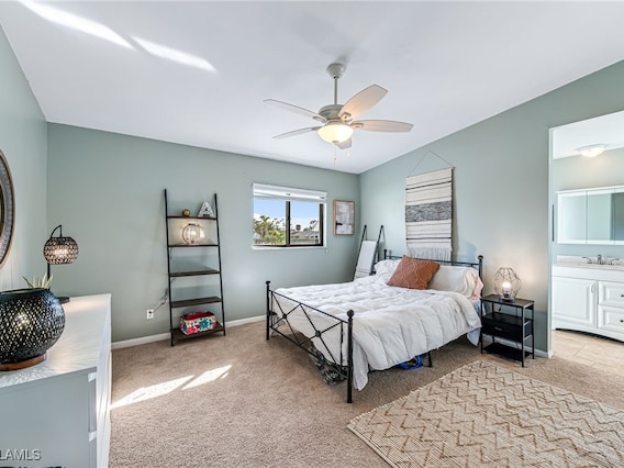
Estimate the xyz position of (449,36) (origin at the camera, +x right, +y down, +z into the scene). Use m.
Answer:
(1.01, -1.44, 2.03)

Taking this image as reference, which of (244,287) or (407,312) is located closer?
(407,312)

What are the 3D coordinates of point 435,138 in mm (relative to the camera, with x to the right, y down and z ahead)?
(1791, -1372, 4016)

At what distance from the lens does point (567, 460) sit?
1630 millimetres

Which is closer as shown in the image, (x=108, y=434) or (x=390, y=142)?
(x=108, y=434)

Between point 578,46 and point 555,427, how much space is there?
293cm

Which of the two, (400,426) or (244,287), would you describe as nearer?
(400,426)

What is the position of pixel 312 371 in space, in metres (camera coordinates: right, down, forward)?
(0.01, 1.34, 2.73)

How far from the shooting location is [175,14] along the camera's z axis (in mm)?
1740

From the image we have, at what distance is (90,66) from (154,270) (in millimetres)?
2271

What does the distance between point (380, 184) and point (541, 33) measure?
3.08 meters

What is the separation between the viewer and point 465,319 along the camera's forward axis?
2993 millimetres

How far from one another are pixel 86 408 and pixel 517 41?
137 inches

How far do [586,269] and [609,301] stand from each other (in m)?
0.42

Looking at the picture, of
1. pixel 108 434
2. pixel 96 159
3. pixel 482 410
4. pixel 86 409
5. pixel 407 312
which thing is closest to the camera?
pixel 86 409

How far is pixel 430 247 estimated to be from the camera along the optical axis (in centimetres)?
412

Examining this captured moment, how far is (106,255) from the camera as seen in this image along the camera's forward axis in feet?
10.9

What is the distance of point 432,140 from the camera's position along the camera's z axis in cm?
405

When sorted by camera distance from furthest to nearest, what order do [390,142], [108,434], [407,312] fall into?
[390,142], [407,312], [108,434]

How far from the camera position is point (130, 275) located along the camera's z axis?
136 inches

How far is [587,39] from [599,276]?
9.17ft

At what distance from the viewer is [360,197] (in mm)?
5531

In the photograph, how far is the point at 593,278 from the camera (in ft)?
11.4
